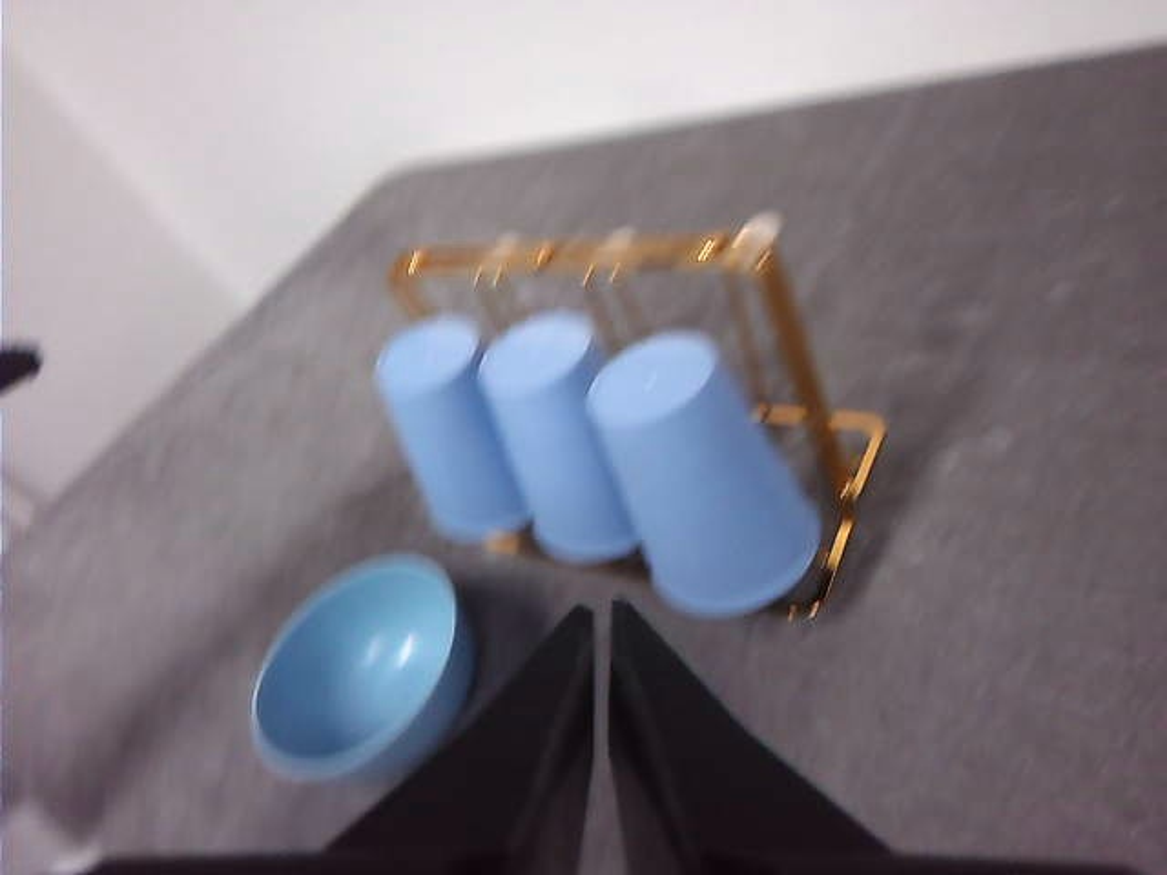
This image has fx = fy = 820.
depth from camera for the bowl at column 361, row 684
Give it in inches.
18.4 in from the camera.
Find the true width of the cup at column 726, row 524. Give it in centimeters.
6.6 cm, roughly.
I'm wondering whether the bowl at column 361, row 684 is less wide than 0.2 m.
Yes
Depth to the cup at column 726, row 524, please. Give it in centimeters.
About 34.0 cm.
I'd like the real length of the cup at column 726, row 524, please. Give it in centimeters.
It's about 12.6 cm long.
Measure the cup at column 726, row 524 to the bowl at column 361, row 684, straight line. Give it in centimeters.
Roughly 25.0 cm.
